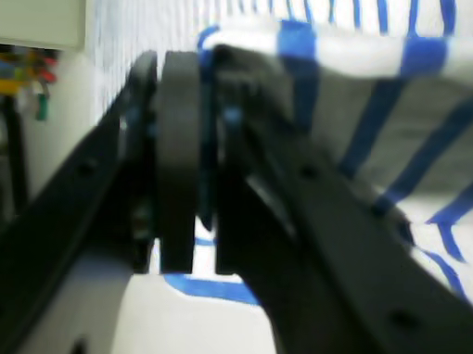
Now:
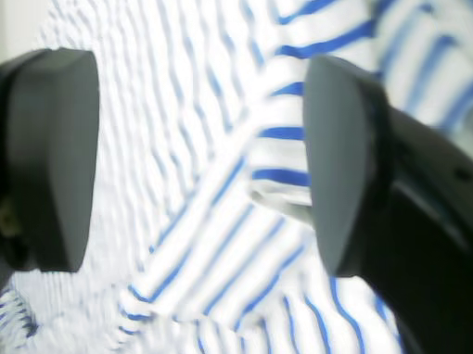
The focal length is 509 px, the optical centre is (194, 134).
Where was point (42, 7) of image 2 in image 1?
out of view
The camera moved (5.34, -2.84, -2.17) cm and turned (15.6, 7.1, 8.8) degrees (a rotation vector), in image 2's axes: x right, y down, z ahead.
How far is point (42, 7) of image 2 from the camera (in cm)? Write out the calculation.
In image 1: out of view, so can't triangulate
Depth by eye ≈ 56.4 cm
